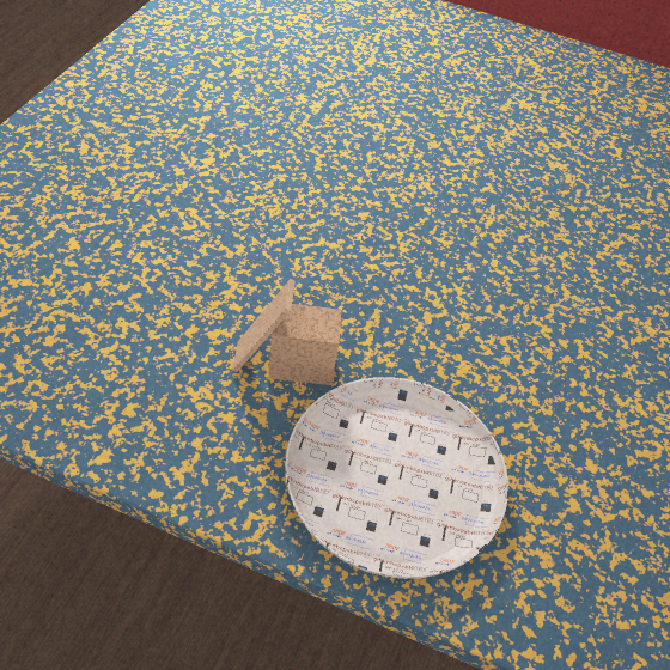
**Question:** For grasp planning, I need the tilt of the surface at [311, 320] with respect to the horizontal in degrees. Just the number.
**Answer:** 0

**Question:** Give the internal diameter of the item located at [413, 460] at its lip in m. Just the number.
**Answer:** 0.215

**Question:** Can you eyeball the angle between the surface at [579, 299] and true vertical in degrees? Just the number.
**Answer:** 90

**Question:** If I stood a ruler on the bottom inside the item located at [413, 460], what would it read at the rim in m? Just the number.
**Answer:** 0.018

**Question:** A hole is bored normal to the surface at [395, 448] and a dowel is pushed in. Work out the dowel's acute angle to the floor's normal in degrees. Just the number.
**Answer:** 0

